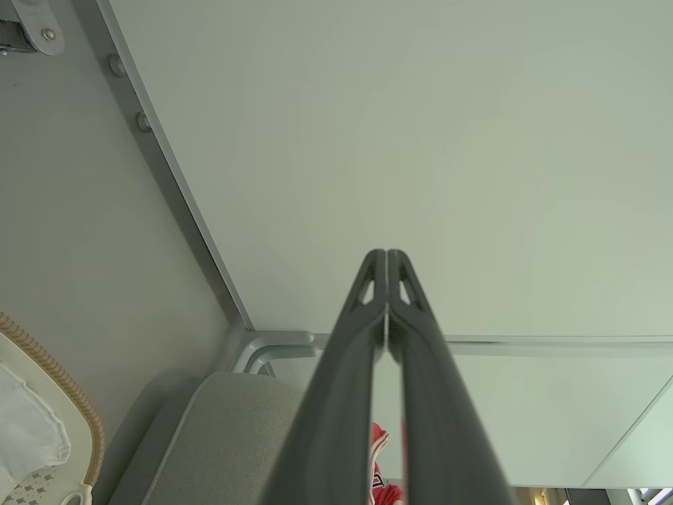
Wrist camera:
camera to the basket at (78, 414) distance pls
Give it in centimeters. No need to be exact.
In this image, the depth of the basket at (78, 414) is roughly 40 centimeters.
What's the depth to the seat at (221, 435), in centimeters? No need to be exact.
The depth of the seat at (221, 435) is 60 centimeters.
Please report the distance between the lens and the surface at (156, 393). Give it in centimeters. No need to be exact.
The distance from the camera to the surface at (156, 393) is 71 centimeters.
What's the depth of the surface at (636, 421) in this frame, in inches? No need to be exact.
From the lens, the surface at (636, 421) is about 39 inches away.
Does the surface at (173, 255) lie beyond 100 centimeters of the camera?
no
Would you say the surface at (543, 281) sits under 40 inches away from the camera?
yes
